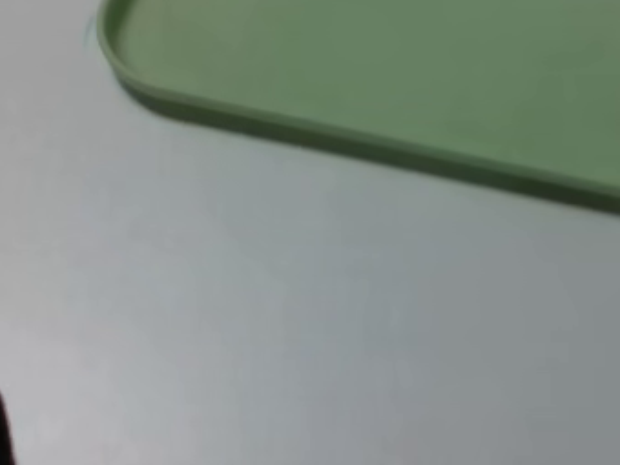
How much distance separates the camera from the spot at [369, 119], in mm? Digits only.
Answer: 412
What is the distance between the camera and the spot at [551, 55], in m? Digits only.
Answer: 0.423
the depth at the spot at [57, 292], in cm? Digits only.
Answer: 38.7
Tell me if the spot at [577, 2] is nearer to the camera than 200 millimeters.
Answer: no
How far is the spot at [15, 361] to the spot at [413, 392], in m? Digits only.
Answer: 0.129
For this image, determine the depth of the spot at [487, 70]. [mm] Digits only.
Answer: 421
